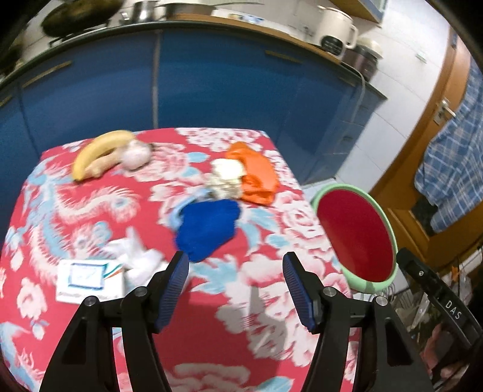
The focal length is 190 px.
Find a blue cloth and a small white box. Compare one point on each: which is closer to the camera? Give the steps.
Blue cloth: at (207, 226), depth ≈ 20.2 cm
Small white box: at (86, 279), depth ≈ 12.9 cm
Comparison: 12.9 < 20.2
Closer to the camera: small white box
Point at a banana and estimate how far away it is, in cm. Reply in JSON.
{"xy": [104, 143], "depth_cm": 26.0}
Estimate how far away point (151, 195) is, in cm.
24.4
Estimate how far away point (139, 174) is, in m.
0.26
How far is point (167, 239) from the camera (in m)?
0.21
